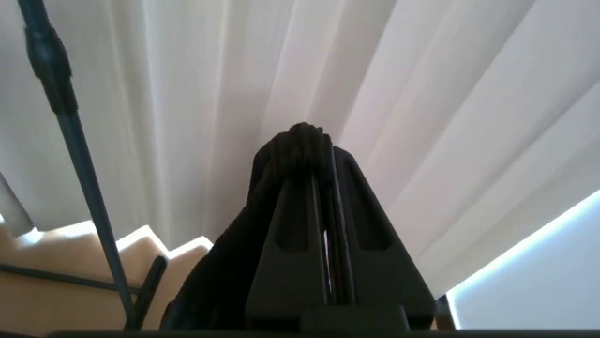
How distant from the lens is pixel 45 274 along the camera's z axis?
0.89 meters

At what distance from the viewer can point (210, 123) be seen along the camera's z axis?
0.69m

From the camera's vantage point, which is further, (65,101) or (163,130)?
(163,130)

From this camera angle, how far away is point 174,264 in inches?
39.90

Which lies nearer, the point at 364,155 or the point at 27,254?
the point at 364,155

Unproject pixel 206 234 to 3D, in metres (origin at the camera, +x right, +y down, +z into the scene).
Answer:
(-0.311, 0.218, 1.025)

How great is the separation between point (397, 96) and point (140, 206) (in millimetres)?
812

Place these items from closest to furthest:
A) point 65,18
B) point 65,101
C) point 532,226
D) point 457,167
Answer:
point 65,101, point 65,18, point 457,167, point 532,226

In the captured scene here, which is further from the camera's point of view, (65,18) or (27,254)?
(27,254)

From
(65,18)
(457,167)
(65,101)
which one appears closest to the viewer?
(65,101)

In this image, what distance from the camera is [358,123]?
0.58m

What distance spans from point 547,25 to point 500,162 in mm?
289

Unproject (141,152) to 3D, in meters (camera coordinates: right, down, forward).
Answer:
(-0.379, -0.041, 0.726)

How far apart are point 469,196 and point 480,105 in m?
0.27

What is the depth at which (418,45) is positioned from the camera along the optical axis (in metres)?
0.46

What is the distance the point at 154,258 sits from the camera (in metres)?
1.01

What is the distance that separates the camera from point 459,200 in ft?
2.41

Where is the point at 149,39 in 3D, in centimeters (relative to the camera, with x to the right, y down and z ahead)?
(-25.2, -21.8, 50.8)

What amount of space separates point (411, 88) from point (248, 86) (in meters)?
0.29

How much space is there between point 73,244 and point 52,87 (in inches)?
33.87

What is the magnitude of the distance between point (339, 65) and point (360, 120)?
0.12 meters

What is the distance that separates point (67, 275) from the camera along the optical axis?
90.6 cm

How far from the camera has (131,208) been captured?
0.93 metres
